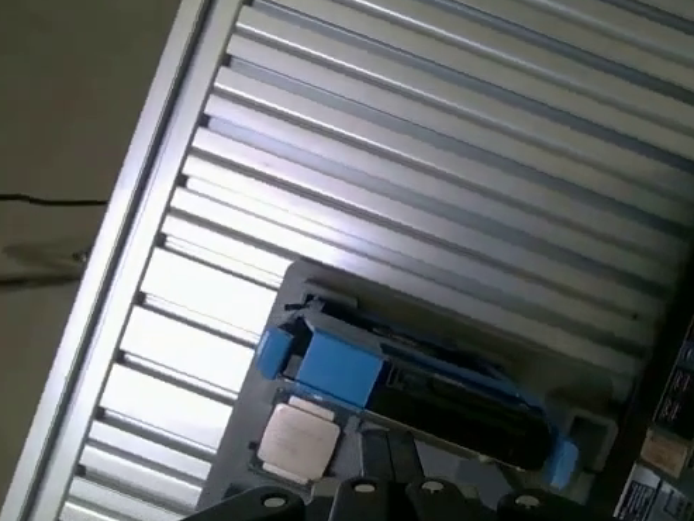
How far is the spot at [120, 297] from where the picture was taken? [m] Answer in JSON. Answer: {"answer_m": 0.346}
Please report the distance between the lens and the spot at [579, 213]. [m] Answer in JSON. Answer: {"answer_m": 0.345}
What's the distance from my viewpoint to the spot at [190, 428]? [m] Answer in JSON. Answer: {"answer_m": 0.346}
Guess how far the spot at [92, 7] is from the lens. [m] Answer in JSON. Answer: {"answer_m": 1.164}
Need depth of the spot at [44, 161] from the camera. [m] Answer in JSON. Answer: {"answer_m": 1.156}
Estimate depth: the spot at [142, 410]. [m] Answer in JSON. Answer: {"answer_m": 0.347}
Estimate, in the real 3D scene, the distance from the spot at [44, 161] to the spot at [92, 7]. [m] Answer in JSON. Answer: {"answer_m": 0.332}
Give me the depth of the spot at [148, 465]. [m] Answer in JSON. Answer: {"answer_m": 0.347}
